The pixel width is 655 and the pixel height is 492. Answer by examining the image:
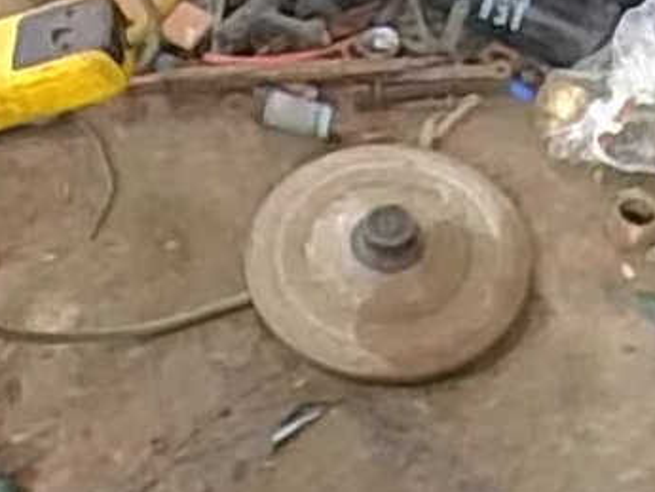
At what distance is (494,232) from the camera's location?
70.5cm

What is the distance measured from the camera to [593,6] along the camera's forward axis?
760 mm

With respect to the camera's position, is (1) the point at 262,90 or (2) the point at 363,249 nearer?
(2) the point at 363,249

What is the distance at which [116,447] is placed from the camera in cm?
65.6

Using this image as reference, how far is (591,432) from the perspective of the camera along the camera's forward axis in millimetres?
646

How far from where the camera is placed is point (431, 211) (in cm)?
70.9

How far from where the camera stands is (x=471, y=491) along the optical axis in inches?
24.81

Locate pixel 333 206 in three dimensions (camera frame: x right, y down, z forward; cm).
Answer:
(0.3, -2.1, 71.2)

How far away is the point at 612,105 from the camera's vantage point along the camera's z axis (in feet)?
2.427

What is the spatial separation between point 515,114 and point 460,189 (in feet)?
0.247

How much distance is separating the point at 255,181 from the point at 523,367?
0.187 metres

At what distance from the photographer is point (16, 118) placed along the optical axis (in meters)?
0.745

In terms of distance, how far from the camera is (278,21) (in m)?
0.813

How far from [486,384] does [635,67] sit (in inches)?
8.00

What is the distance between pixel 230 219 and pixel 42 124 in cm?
13.1

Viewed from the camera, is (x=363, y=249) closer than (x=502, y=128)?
Yes

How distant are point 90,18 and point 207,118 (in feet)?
0.296

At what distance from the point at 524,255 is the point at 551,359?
62 mm

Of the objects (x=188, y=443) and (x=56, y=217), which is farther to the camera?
(x=56, y=217)

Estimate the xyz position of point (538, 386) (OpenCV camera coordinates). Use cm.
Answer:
(10.5, 7.0, 66.0)

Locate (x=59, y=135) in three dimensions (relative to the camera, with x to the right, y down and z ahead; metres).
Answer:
(-0.153, -0.063, 0.776)
